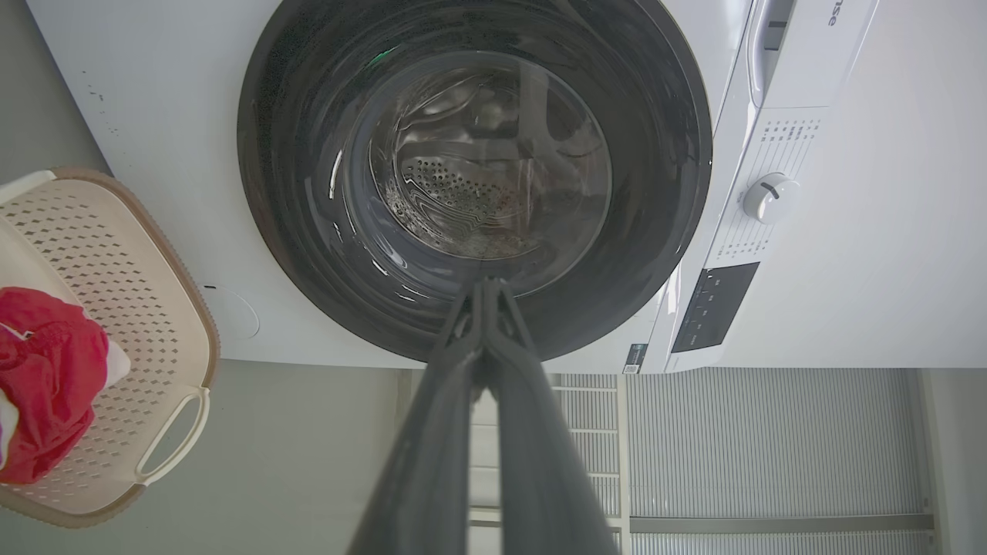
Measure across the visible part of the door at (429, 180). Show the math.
Physical size: about 48.9 cm
Endpoints: (242, 180), (707, 180)
Size in the image = 707 - 242 = 465 px
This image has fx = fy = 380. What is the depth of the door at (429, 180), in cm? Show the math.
Distance = focal length * physical size / size in the image = 380 * 48.9 / 465 = 40.0 cm
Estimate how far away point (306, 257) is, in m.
0.46
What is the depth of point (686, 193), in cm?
39.0
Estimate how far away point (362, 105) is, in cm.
40.4
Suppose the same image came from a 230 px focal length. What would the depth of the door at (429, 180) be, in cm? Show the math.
Distance = focal length * physical size / size in the image = 230 * 48.9 / 465 = 24.2 cm
